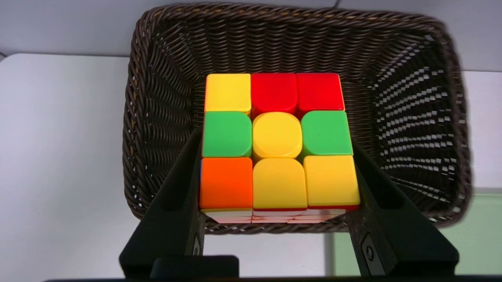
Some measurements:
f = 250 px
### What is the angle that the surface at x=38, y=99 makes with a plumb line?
90 degrees

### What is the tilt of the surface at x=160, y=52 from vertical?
9 degrees

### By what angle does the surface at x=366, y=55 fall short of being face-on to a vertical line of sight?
84 degrees

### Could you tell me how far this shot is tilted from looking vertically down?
12 degrees

